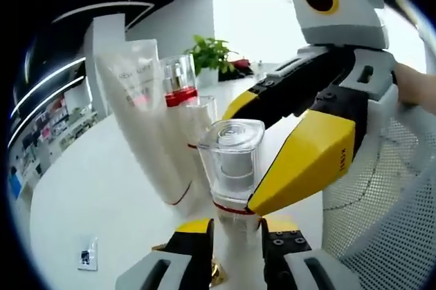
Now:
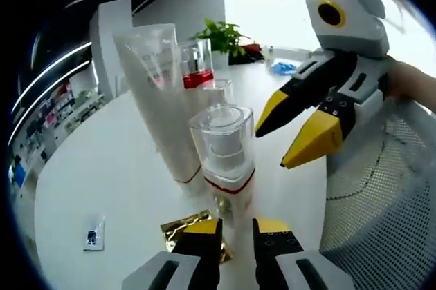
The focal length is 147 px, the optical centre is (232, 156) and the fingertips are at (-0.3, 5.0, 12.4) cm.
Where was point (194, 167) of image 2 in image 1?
[182, 188]
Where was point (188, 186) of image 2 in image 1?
[177, 208]
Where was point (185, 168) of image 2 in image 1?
[173, 189]
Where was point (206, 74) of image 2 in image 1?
[190, 91]
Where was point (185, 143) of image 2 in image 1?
[171, 164]
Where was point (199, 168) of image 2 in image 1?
[187, 190]
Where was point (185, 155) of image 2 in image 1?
[171, 176]
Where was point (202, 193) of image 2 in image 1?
[191, 216]
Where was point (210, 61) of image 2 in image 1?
[193, 77]
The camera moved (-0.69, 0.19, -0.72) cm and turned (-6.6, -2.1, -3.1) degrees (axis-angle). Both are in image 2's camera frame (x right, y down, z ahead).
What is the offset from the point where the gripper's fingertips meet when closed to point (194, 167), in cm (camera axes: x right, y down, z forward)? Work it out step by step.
Same point in image 1: (182, 188)
Lens distortion: small
Corrected for the turn = (182, 188) rotated by (6.6, 2.1, 3.1) degrees = (188, 168)
Parallax in x = 188 - 194 = -6 px, too small to triangulate
Depth by eye ≈ 15.2 cm
Right of the camera = (x - centre x) * depth / focal length = (194 - 232) * 15.2 / 147 = -3.9 cm
Down from the camera = (y - centre y) * depth / focal length = (167 - 156) * 15.2 / 147 = 1.1 cm
Offset = (right, down, depth) - fingertips = (-3.9, 1.1, 15.2) - (-0.3, 5.0, 12.4) = (-3.6, -3.9, 2.8) cm
Between the fingers? no
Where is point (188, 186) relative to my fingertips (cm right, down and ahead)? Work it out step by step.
Same point in image 1: (177, 208)
Lens distortion: small
Corrected for the turn = (177, 208) rotated by (6.6, 2.1, 3.1) degrees = (183, 186)
Parallax in x = 183 - 188 = -5 px, too small to triangulate
Depth by eye ≈ 15.9 cm
Right of the camera ≈ -5.0 cm
Down from the camera ≈ 3.4 cm
Offset = (right, down, depth) - fingertips = (-5.0, 3.4, 15.9) - (-0.3, 5.0, 12.4) = (-4.7, -1.6, 3.5) cm
Between the fingers? no
